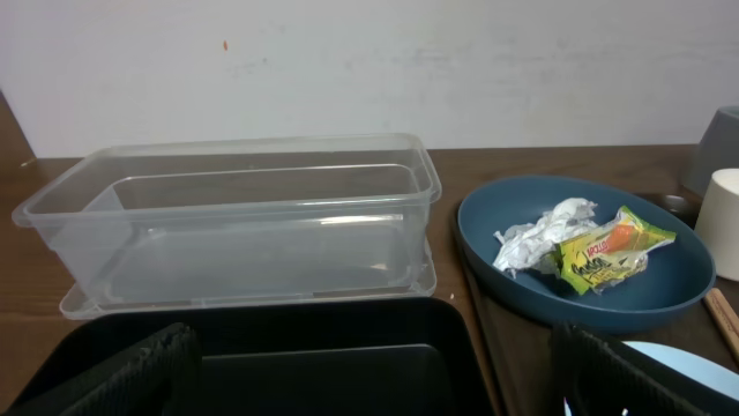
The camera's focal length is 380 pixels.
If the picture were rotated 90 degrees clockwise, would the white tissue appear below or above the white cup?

above

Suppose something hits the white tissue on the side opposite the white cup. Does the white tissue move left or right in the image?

right

